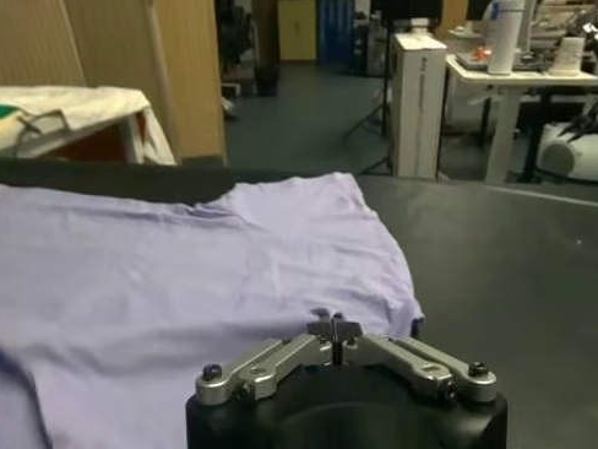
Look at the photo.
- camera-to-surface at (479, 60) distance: 1232 mm
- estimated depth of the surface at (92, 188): 541 mm
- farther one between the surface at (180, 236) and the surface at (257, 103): the surface at (257, 103)
